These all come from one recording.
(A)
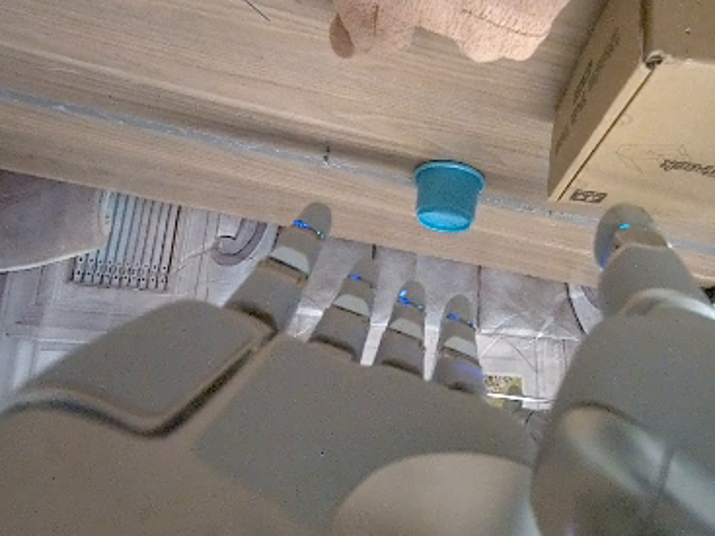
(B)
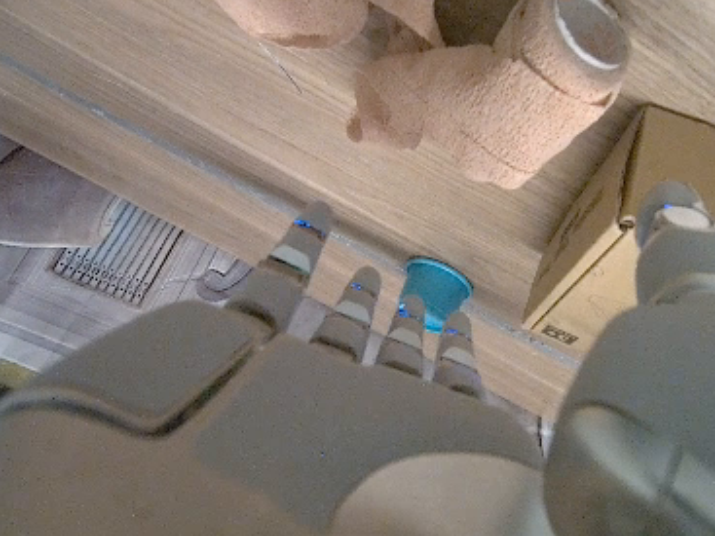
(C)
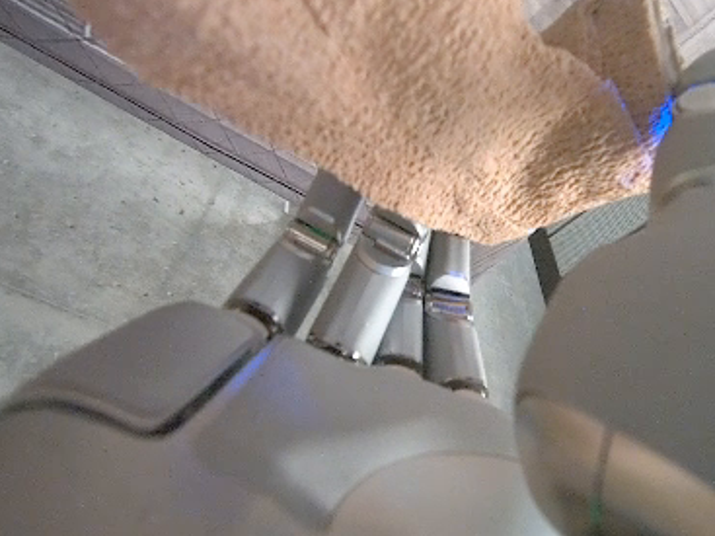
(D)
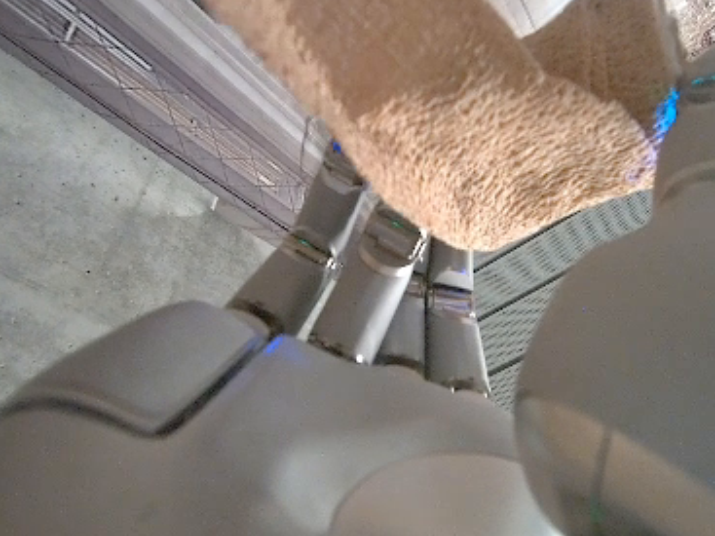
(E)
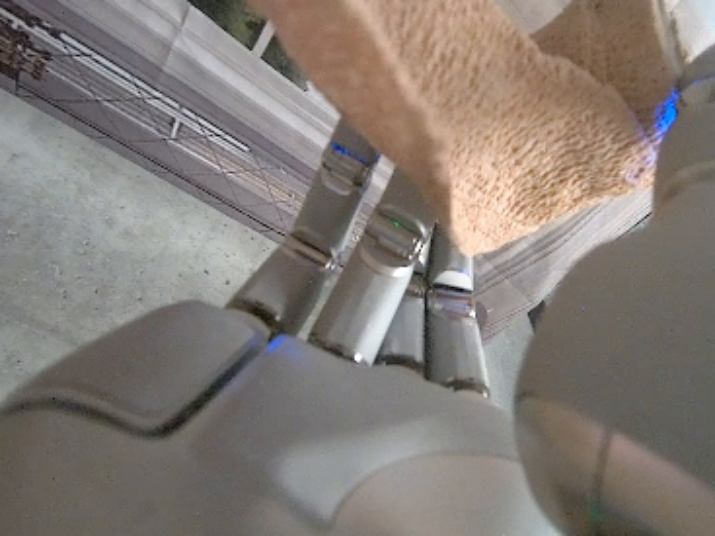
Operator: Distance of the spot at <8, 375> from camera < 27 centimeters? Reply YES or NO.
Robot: NO.
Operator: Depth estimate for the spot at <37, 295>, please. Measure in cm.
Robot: Roughly 55 centimeters from the viewpoint.
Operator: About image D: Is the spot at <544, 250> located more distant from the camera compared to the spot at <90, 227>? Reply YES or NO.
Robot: YES.
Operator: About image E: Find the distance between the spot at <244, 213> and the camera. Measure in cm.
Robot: I'd estimate 65 centimeters.
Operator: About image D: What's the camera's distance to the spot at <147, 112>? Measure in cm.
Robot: I'd estimate 65 centimeters.
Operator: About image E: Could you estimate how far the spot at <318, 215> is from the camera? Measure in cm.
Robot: 12 centimeters from the camera.
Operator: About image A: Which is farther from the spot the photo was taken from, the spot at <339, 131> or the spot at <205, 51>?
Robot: I'd go with the spot at <339, 131>.
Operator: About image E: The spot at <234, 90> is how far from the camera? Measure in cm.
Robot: Looks like 55 centimeters.
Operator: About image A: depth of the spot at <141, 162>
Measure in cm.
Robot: Looks like 58 centimeters.
